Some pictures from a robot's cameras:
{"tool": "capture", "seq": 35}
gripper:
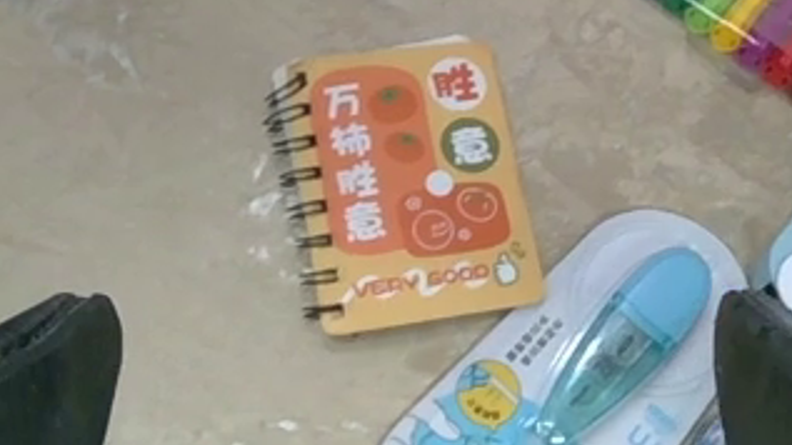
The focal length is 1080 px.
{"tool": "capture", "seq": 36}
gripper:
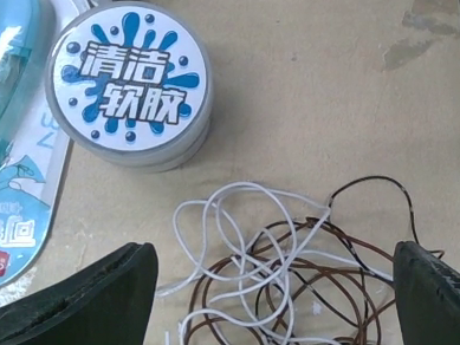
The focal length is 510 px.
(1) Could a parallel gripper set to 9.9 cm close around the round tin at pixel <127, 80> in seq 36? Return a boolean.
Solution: true
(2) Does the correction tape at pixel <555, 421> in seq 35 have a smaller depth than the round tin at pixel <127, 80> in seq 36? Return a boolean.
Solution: false
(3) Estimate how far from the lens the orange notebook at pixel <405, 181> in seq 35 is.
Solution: 38.9 cm
